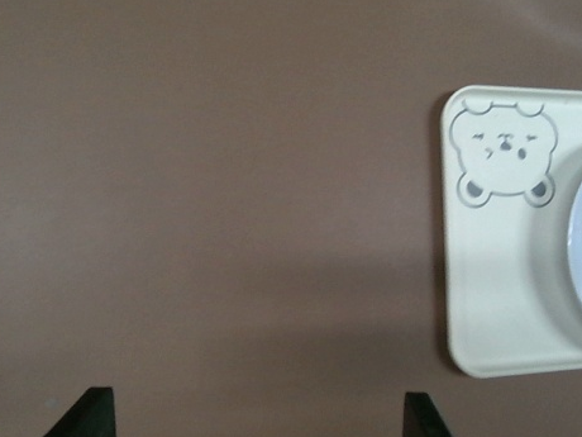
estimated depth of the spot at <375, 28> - 45 centimeters
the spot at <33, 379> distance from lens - 38 centimeters
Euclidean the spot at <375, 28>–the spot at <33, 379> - 42 centimeters
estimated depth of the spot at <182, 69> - 42 centimeters
